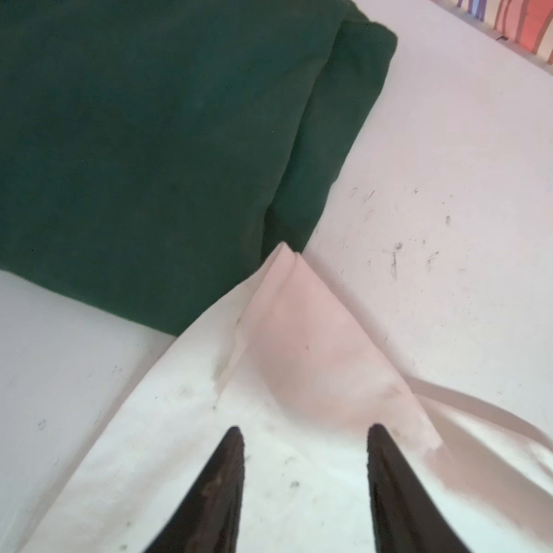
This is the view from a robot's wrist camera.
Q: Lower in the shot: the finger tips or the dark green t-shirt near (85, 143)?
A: The finger tips
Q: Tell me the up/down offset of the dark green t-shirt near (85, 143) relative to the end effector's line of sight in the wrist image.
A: 74 millimetres up
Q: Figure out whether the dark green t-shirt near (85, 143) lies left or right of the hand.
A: Left
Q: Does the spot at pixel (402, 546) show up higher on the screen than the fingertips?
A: No
